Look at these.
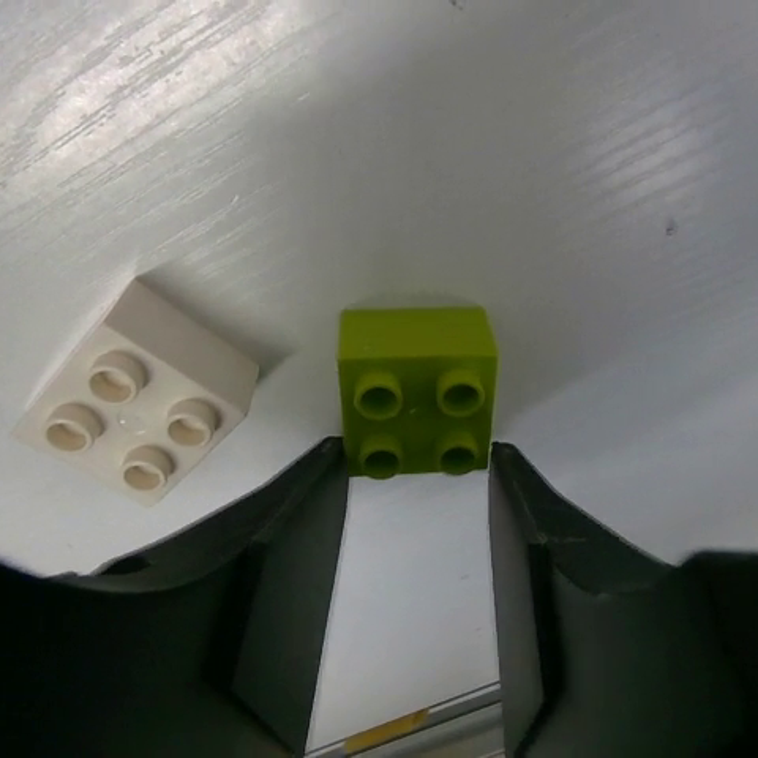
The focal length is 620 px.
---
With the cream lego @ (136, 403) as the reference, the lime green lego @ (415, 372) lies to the right in the picture.
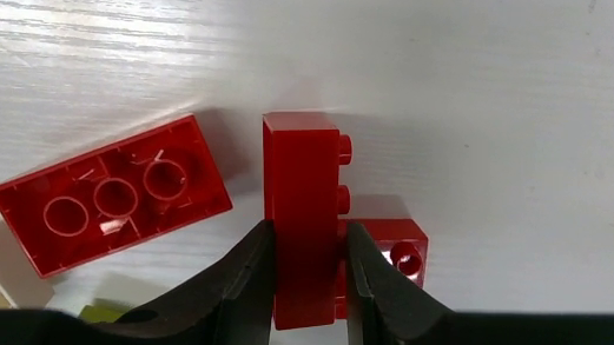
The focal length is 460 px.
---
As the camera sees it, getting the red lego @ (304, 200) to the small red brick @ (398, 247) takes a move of 31 millimeters to the right, 18 millimeters down and 24 millimeters forward.
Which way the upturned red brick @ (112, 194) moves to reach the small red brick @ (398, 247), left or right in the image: right.
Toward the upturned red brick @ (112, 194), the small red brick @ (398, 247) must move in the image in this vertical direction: up.
